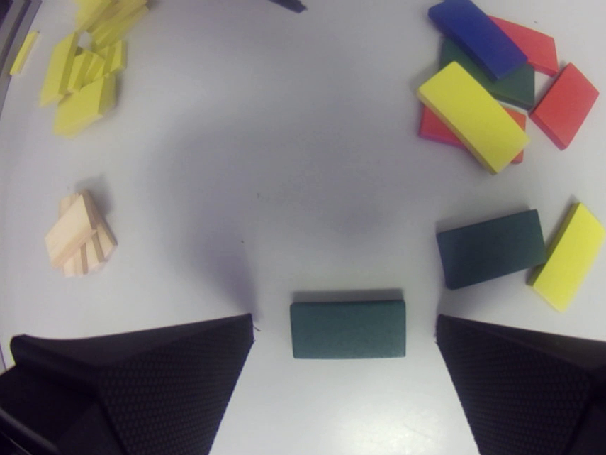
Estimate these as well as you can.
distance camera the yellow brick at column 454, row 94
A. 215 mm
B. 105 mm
B
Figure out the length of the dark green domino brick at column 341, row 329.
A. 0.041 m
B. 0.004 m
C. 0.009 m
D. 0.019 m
A
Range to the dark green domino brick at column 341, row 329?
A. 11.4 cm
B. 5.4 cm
A
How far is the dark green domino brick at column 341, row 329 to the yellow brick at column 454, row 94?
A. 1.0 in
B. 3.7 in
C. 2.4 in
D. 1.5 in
B
